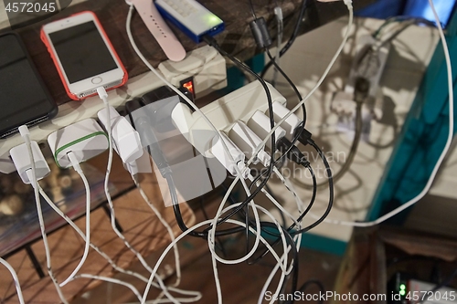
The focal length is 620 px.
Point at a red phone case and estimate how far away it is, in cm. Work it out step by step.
Location: (61, 72)
Opposite edges: (41, 40), (127, 75)
Size in the image = sqrt((127 - 41)^2 + (75 - 40)^2) = 93 px
Actual size ≈ 10.1 cm
Depth = focal length * actual size / size in the image = 620 * 10.1 / 93 = 67.3 cm
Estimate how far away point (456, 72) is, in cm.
82.8
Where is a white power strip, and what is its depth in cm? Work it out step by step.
Location: (237, 106)
Opposite edges: (193, 123), (277, 91)
Size in the image = sqrt((277 - 193)^2 + (123 - 91)^2) = 90 px
Actual size ≈ 9.5 cm
Depth = focal length * actual size / size in the image = 620 * 9.5 / 90 = 65.4 cm
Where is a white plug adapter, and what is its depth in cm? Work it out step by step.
Location: (78, 141)
Opposite edges: (51, 151), (105, 133)
Size in the image = sqrt((105 - 51)^2 + (151 - 133)^2) = 57 px
Actual size ≈ 5.9 cm
Depth = focal length * actual size / size in the image = 620 * 5.9 / 57 = 64.2 cm
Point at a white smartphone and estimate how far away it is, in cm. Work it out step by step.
Location: (83, 55)
Opposite edges: (58, 20), (107, 89)
Size in the image = sqrt((107 - 58)^2 + (89 - 20)^2) = 85 px
Actual size ≈ 9.0 cm
Depth = focal length * actual size / size in the image = 620 * 9.0 / 85 = 65.6 cm
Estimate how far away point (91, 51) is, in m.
0.66
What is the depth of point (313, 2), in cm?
71.6
